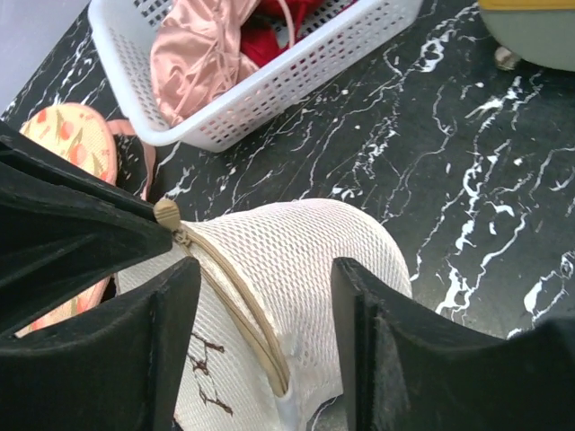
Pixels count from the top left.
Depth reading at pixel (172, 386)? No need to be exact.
4 inches

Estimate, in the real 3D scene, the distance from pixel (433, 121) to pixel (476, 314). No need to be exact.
7 inches

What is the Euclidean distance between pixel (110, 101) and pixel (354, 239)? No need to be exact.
18 inches

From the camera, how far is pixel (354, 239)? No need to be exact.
10 inches

